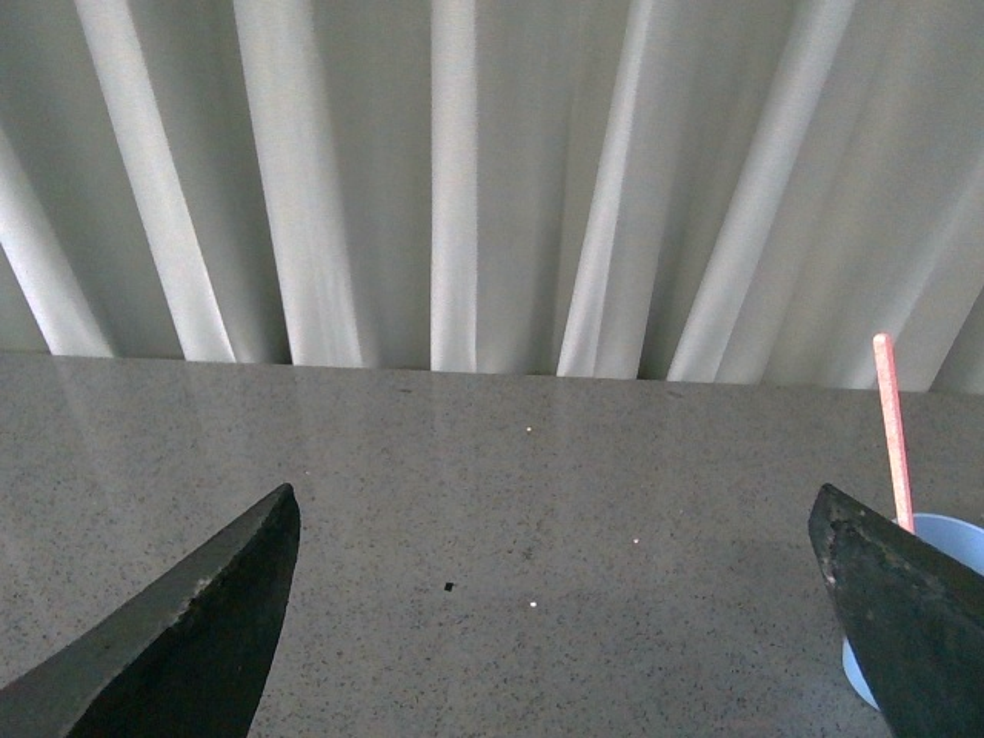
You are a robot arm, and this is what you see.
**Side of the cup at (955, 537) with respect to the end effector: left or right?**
right

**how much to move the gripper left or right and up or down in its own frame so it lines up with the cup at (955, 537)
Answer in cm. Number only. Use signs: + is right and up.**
(24.7, -17.4)

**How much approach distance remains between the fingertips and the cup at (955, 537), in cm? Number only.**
16.8

